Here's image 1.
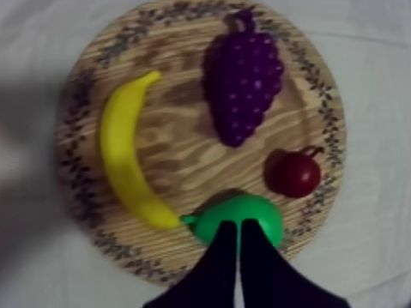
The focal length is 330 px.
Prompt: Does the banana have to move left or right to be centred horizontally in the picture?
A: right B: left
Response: A

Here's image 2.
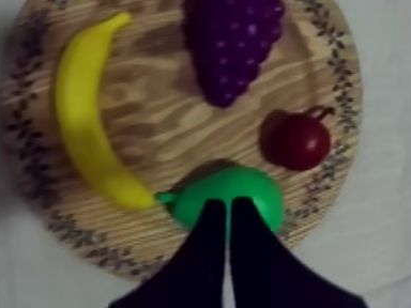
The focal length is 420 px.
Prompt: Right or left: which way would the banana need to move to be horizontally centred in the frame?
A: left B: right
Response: B

